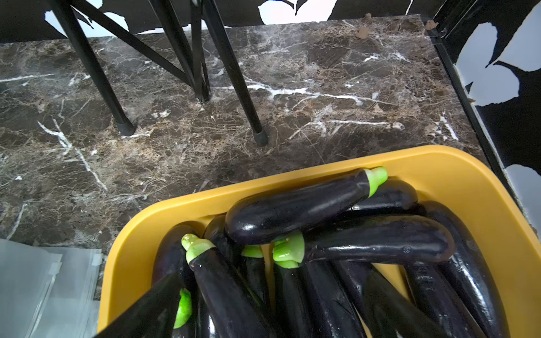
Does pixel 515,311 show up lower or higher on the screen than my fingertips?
lower
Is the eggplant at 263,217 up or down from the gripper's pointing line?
down
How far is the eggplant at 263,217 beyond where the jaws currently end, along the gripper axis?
about 7.4cm
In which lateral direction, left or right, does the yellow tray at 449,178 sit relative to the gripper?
right
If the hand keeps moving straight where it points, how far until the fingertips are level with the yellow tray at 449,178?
about 11.5cm
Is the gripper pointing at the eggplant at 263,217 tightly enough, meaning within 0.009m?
no
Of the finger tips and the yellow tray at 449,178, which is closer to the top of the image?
the yellow tray at 449,178
